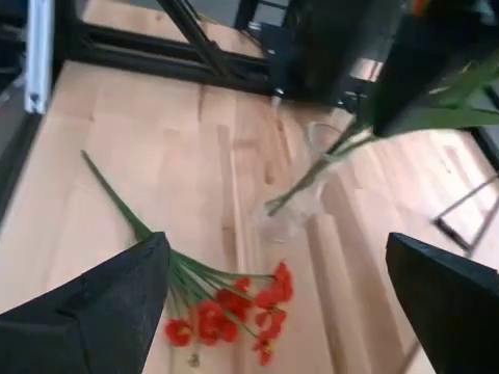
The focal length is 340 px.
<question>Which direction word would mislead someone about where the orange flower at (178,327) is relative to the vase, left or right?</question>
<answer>right</answer>
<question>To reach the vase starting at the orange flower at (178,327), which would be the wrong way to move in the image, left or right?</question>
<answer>left</answer>
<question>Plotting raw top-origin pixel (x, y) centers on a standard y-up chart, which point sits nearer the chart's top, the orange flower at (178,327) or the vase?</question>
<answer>the orange flower</answer>
